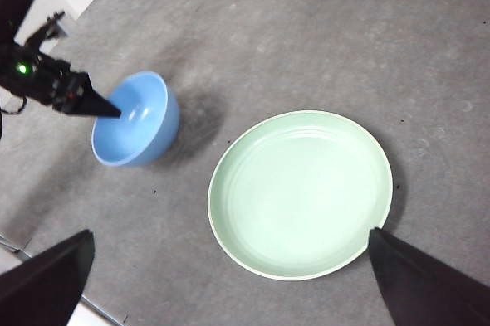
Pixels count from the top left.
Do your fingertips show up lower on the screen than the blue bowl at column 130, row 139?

Yes.

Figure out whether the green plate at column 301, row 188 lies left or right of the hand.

Confirmed: right.

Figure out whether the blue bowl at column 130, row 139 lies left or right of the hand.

Confirmed: left.

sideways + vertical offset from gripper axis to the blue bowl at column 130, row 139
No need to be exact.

The in-plane displacement from the gripper axis to the blue bowl at column 130, row 139 amounts to 15 cm to the left and 11 cm down.

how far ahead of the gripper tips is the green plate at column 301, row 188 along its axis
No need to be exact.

About 27 cm along the axis.

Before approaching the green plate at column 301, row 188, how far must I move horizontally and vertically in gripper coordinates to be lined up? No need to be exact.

It's 8 cm to the right and 12 cm down in the gripper's frame.

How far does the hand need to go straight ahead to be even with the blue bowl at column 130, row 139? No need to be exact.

Estimated 41 cm.

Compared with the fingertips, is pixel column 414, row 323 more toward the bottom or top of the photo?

Pixel column 414, row 323 is closer to the bottom edge than the fingertips.

